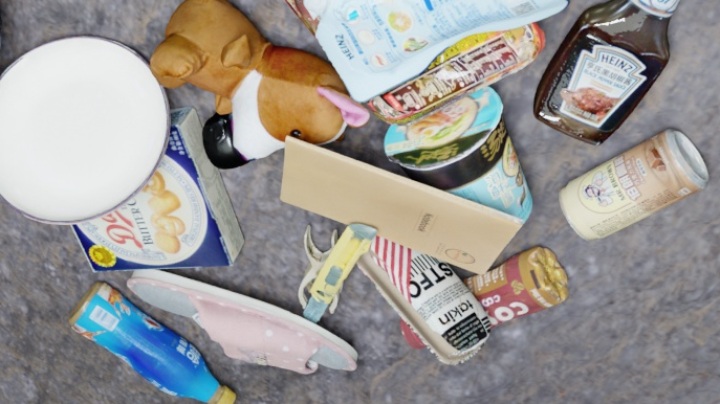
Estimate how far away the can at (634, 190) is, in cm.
85.0
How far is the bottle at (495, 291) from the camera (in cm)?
97.0
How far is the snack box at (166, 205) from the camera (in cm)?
103.5
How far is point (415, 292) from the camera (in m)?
0.912
